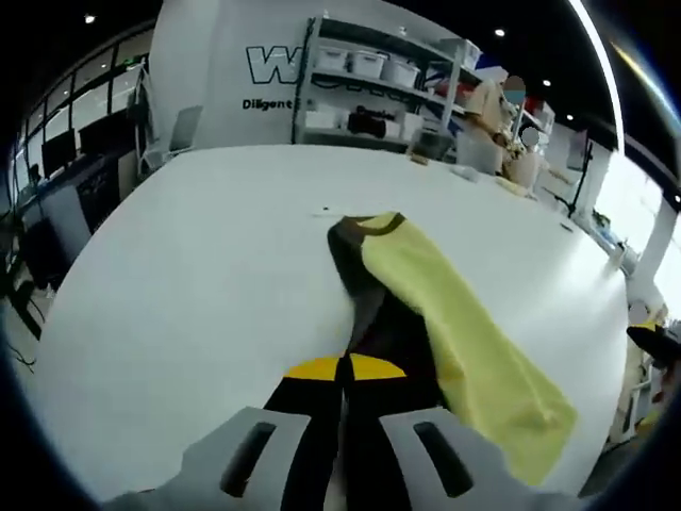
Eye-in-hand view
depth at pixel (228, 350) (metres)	0.159
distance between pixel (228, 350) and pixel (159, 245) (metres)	0.210
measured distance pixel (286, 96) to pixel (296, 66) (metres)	0.368
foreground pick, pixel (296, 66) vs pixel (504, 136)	pixel (504, 136)
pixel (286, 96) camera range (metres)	1.904
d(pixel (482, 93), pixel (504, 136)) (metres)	0.371
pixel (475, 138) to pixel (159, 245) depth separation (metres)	0.908
